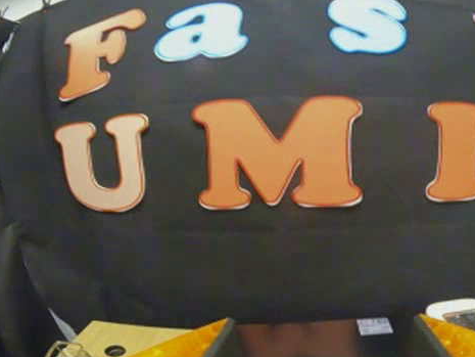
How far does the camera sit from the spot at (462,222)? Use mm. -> Estimated at 666 mm.
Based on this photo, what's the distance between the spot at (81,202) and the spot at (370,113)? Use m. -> roughly 0.799 m
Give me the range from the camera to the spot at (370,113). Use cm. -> I'd estimate 69.0 cm.
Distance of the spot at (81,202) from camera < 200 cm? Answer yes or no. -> yes
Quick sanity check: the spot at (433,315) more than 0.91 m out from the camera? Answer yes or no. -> no
